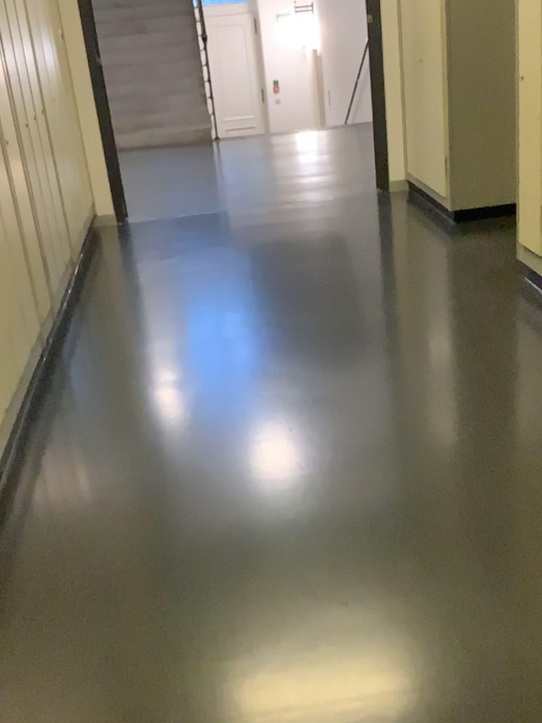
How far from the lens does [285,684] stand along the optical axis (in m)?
2.27

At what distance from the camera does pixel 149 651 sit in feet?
8.04

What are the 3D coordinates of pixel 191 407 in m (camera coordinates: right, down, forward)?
(-0.31, 0.18, 3.90)

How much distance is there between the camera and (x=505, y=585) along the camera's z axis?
2542mm

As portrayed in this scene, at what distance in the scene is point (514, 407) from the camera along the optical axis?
358 cm

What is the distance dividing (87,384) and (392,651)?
2279 mm

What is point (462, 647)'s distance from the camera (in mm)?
2322

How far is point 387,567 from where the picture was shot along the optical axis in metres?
2.70

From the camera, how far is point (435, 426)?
3.51 meters

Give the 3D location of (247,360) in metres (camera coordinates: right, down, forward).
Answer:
(-0.10, 0.00, 4.31)

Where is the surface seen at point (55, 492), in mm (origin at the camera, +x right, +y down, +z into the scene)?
(-721, 438, 3357)

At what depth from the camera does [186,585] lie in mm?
2710

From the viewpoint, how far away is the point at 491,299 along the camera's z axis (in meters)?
4.83
